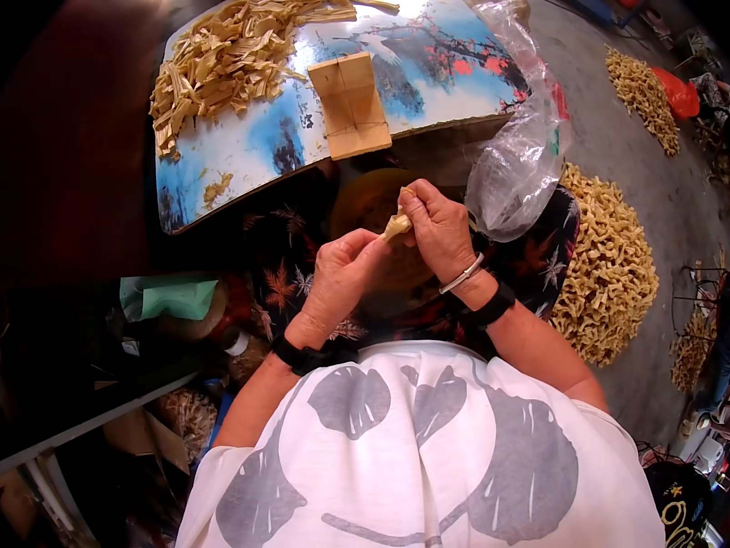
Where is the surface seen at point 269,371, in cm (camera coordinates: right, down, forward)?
(-10.6, 10.5, 28.5)

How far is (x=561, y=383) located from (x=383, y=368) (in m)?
0.203

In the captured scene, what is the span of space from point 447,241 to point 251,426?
0.965 ft

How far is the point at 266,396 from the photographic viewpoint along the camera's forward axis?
27.5 cm

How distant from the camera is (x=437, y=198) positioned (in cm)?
29.1

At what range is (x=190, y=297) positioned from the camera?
609 millimetres

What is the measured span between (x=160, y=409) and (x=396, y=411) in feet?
2.164

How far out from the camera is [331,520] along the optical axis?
4.48 inches

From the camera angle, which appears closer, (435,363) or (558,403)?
(558,403)

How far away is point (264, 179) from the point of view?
33.2cm

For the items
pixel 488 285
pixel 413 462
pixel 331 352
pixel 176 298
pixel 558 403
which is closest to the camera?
pixel 413 462

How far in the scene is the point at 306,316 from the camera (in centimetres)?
29.6

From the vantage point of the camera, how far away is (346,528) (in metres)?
0.108

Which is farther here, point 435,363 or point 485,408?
point 435,363

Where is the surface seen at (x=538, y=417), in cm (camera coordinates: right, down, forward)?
(13.6, 10.9, 16.7)

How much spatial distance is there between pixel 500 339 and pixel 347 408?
18.8 centimetres

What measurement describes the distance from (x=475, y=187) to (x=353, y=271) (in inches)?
7.87

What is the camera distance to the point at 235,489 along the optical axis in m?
0.165

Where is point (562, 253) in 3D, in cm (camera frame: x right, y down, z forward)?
(29.5, -3.8, 34.7)

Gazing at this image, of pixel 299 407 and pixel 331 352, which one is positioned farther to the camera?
pixel 331 352

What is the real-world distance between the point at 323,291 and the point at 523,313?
8.73 inches

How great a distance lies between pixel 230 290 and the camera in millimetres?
781

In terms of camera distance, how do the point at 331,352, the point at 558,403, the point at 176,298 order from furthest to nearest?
the point at 176,298 > the point at 331,352 > the point at 558,403
